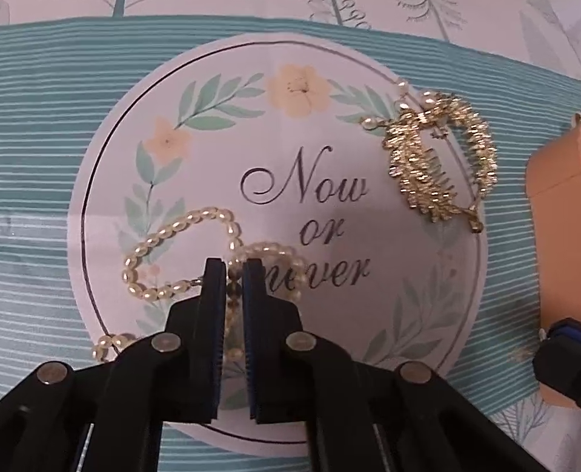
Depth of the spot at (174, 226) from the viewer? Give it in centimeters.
The distance from the camera to the spot at (174, 226) is 14.6 centimeters.
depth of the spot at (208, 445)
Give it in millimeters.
The camera is separated from the spot at (208, 445) by 136 millimeters.
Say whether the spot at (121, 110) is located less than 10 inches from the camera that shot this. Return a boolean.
true
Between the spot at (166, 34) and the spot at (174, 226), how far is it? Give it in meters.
Taking depth into account, the spot at (174, 226) and the spot at (166, 34) are 0.102 meters apart.
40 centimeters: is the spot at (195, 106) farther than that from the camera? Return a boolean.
false
